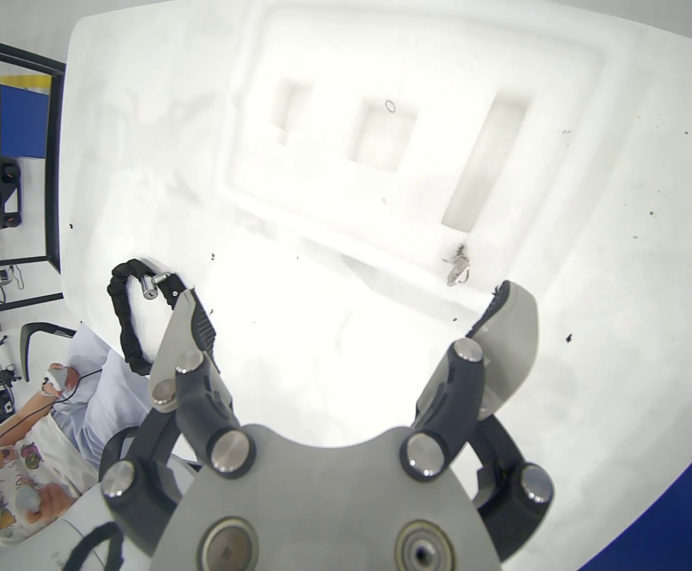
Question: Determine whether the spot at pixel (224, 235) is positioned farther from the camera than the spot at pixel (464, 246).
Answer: yes

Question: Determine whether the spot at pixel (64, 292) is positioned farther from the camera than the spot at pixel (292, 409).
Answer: yes

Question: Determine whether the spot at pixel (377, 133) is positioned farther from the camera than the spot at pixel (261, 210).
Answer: no

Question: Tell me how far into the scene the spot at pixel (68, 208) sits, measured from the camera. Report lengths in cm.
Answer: 48.1 cm

